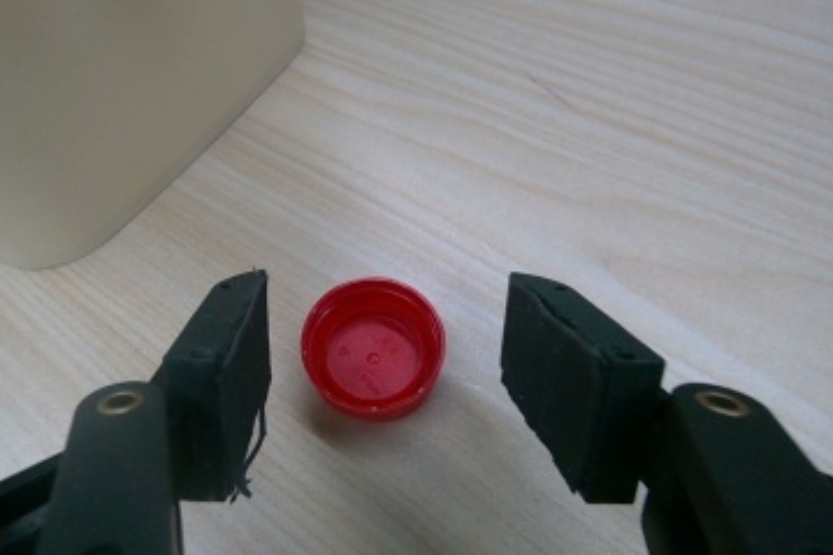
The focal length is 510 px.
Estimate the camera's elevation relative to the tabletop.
Approximately 11.9 cm.

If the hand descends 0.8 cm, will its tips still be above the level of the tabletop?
Yes.

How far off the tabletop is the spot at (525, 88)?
Approximately 0.0 cm.

